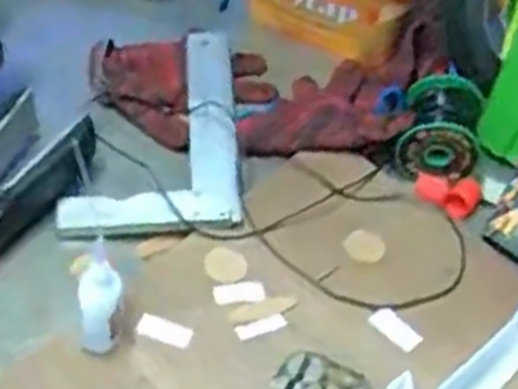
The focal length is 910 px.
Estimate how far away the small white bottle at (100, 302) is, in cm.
64.2
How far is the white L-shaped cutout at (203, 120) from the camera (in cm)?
80.1
